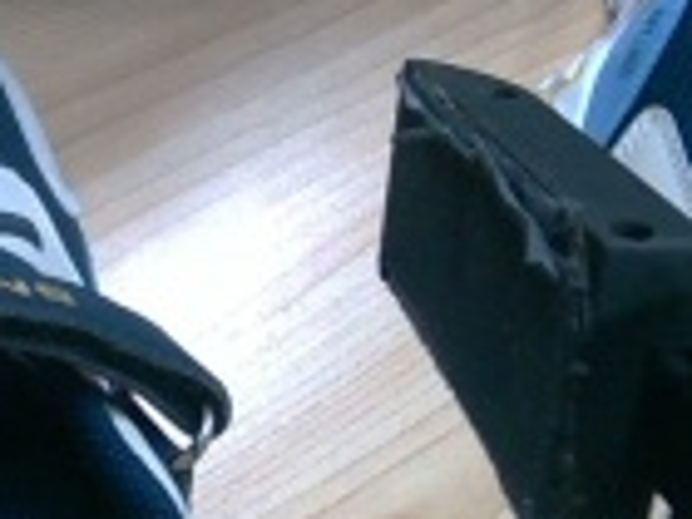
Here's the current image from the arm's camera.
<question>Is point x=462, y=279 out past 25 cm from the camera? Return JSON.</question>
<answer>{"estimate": false}</answer>
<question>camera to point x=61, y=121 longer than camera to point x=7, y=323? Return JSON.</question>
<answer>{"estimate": true}</answer>
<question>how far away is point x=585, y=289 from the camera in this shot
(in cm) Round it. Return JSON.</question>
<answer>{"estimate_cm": 9}</answer>
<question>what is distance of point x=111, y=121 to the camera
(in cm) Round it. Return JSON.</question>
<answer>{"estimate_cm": 28}</answer>
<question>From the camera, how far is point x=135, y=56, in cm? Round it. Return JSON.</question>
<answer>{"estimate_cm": 29}</answer>
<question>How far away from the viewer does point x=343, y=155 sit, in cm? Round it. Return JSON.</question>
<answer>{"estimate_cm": 31}</answer>
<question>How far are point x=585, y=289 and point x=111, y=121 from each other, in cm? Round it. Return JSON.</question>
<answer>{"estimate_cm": 21}</answer>
